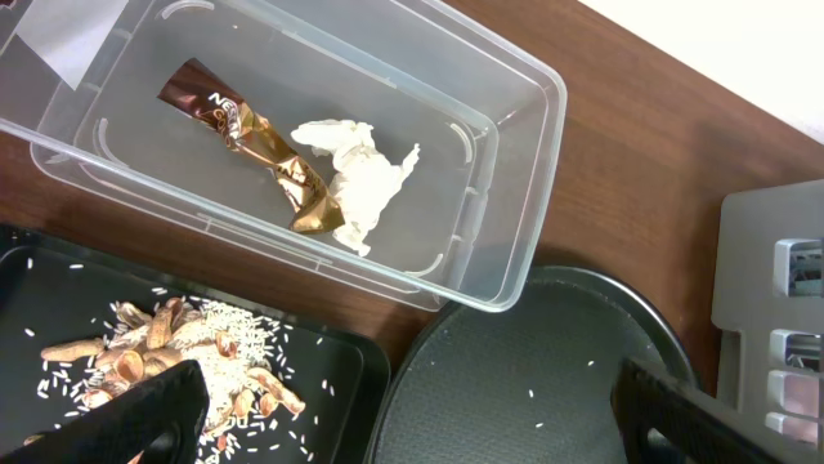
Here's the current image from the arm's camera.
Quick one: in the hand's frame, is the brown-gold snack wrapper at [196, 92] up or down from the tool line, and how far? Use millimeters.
The TCP, moving up or down in the gripper's frame to center on the brown-gold snack wrapper at [196, 92], needs to go 35 mm up.
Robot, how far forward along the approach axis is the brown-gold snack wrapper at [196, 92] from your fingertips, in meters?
Approx. 0.220 m.
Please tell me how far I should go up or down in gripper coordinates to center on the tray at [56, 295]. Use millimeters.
The up/down offset of the tray at [56, 295] from the tool axis, in the gripper frame, is 82 mm down.
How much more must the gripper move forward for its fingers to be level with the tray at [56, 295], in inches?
About 5.9 in.
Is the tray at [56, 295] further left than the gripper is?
yep
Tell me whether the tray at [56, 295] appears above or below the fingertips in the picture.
In the picture, the tray at [56, 295] is above the fingertips.
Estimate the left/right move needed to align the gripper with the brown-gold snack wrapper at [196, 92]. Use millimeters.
For the brown-gold snack wrapper at [196, 92]: 145 mm to the left.
